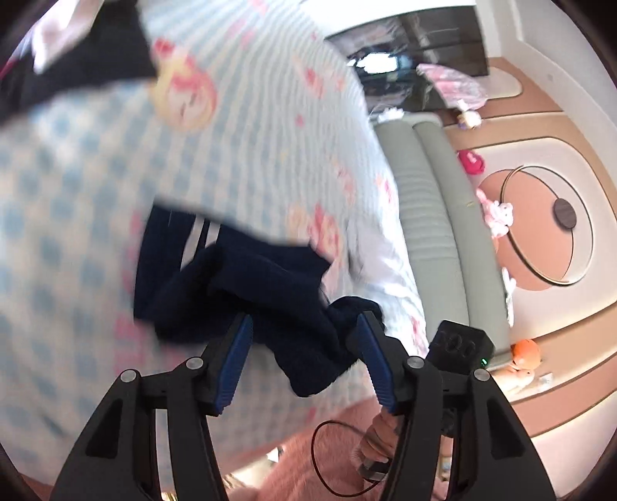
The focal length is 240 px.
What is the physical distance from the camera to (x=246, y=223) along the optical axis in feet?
0.818

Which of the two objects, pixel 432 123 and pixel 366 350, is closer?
pixel 366 350

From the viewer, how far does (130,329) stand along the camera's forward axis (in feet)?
0.382

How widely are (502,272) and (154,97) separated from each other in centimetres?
134.8

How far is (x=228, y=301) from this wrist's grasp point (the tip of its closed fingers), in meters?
0.074

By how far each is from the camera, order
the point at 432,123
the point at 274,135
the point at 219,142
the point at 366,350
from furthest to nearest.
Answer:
the point at 432,123, the point at 274,135, the point at 219,142, the point at 366,350

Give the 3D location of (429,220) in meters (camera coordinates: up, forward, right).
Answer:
(0.171, 1.031, 0.609)

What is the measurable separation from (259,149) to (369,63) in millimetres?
2109

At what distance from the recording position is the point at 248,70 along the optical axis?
1.016 feet

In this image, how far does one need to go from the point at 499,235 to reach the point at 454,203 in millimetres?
316

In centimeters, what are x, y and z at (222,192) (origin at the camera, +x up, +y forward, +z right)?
(6.3, 22.3, -8.0)

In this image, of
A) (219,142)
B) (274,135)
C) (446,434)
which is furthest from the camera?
(274,135)

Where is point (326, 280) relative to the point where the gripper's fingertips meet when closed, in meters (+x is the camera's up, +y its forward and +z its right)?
(-0.007, 0.273, 0.041)

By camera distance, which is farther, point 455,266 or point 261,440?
point 455,266

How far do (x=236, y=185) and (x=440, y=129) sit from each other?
5.359 feet

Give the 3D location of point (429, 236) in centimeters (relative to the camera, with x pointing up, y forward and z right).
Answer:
(9.0, 100.4, 59.4)

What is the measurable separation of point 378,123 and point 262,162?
4.782ft

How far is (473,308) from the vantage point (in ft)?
2.925

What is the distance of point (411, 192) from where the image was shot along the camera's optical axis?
3.639ft

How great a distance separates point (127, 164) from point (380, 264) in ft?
1.841

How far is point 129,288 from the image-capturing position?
12.2cm

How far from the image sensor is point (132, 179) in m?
0.134

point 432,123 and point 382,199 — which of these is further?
point 432,123

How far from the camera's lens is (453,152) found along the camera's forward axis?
1168 millimetres

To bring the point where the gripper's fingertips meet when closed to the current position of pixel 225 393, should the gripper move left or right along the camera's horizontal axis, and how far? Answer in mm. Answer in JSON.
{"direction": "left", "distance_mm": 27}

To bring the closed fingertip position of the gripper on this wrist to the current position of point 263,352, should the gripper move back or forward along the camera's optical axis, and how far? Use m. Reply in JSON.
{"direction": "forward", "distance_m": 0.104}

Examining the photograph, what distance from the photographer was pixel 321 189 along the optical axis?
19.06 inches
